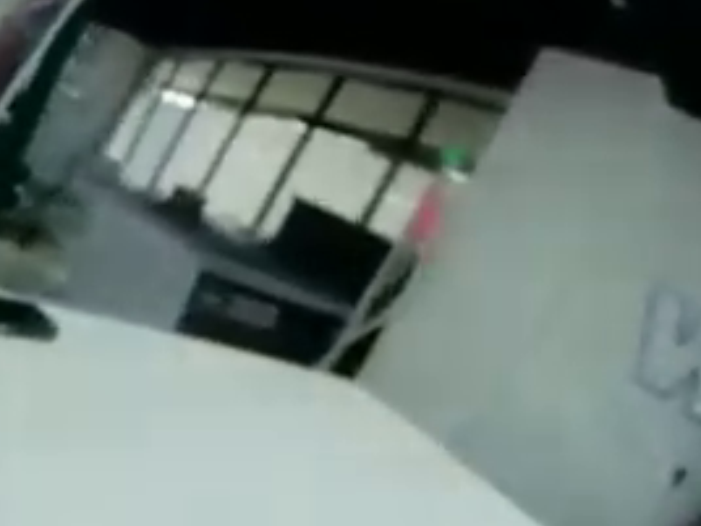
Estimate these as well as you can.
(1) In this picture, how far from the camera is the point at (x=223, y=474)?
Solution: 0.449m
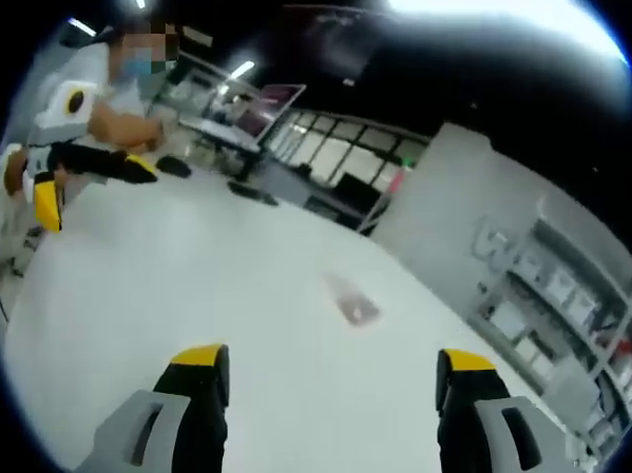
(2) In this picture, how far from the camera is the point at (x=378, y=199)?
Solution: 2.889m
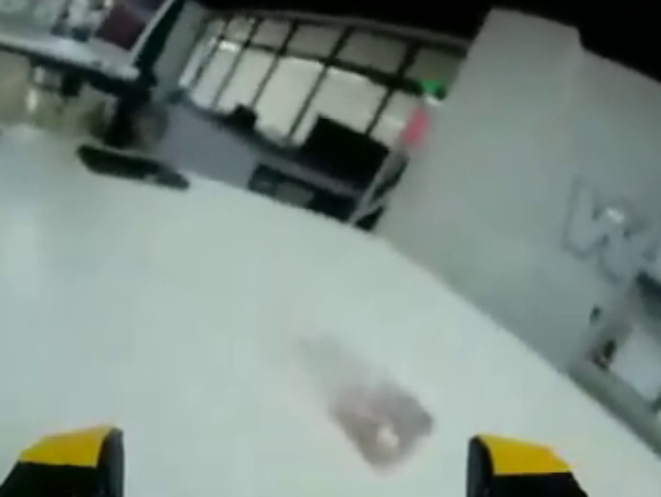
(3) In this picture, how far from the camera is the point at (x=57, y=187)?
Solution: 0.335m
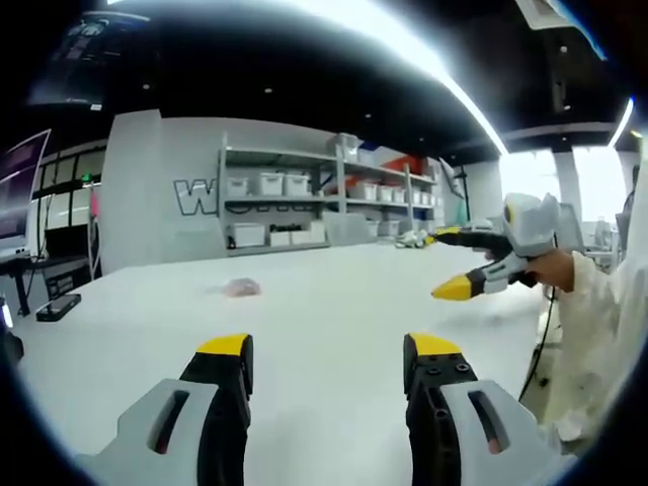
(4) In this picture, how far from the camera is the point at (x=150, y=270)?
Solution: 0.694m
